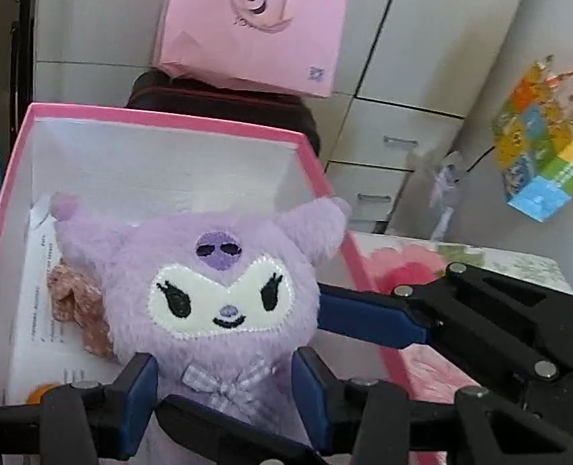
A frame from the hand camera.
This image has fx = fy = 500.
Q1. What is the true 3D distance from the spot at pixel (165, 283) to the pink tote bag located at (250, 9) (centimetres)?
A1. 75.8 centimetres or so.

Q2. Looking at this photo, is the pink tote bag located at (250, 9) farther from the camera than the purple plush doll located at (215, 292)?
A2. Yep

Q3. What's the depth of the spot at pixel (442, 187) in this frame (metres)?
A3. Maybe 1.232 metres.

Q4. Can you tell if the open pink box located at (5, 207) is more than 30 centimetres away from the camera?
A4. Nope

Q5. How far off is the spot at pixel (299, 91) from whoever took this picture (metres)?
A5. It's about 0.866 metres away.

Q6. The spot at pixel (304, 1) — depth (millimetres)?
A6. 820 millimetres from the camera.

